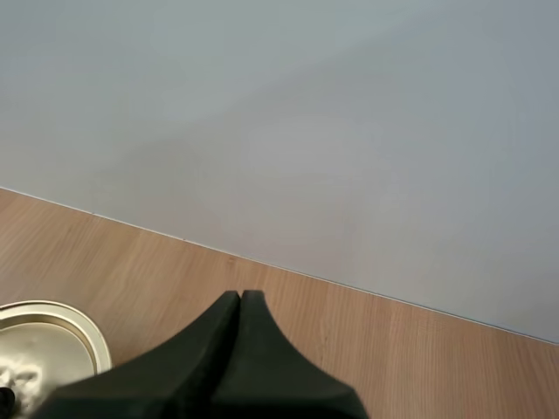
### Find the depth of the surface at [451, 74]. Answer in cm.
19.9 centimeters

### Distance from camera to the surface at [307, 195]: does it exceed 18 centimeters?
yes

### How much further from the camera does the surface at [373, 403] appear to be than the surface at [247, 122]? Answer in cm.
8.9 centimeters

### Roughly how far is the surface at [119, 226] from the surface at [307, 195] in the actual scene? Answer in cm.
29.6 centimeters

### Compare the surface at [132, 140] with the surface at [119, 226]: which one is closer to the camera?
the surface at [132, 140]

### Depth of the surface at [12, 246] from the viewer? Answer in cm.
44.1 centimeters

